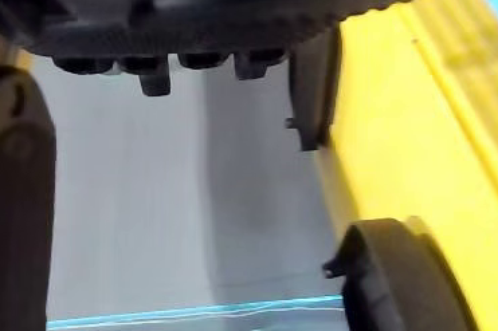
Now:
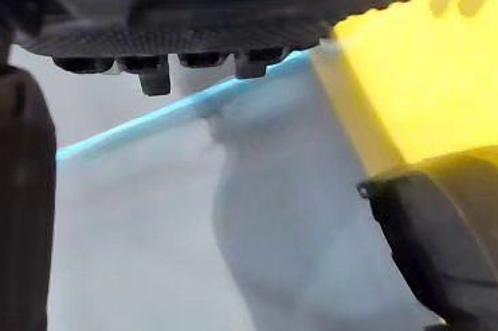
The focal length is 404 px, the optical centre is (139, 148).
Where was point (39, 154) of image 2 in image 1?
on the gripper
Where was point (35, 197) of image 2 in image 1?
on the gripper
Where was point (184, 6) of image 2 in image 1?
on the gripper
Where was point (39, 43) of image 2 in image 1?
on the gripper
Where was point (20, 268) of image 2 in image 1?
on the gripper
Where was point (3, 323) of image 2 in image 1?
on the gripper
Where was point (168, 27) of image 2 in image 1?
on the gripper
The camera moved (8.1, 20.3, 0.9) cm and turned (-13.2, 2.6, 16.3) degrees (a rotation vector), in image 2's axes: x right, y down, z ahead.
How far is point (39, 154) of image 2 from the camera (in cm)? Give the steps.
Same point in image 1: it moves with the camera, so can't triangulate
Estimated depth ≈ 6.8 cm
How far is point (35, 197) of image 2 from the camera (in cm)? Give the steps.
Same point in image 1: it moves with the camera, so can't triangulate
Estimated depth ≈ 6.7 cm
